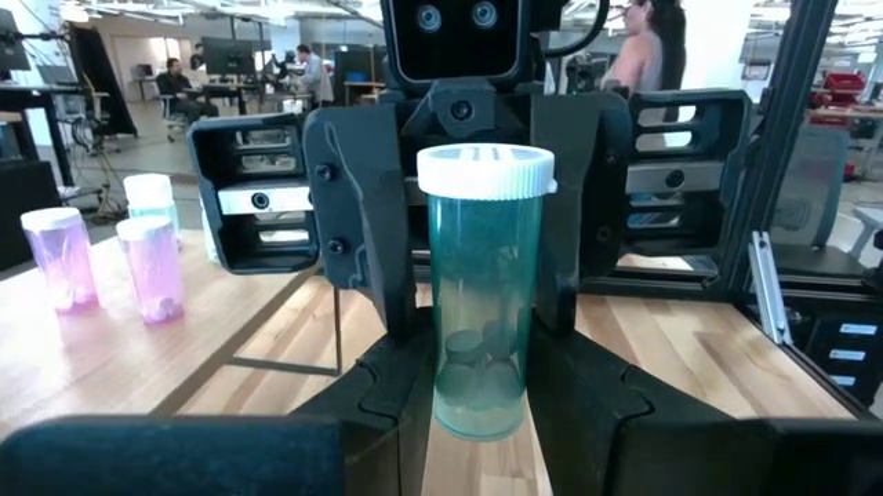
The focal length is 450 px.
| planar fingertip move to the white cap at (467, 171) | Left: 0.6 centimeters and up: 4.1 centimeters. |
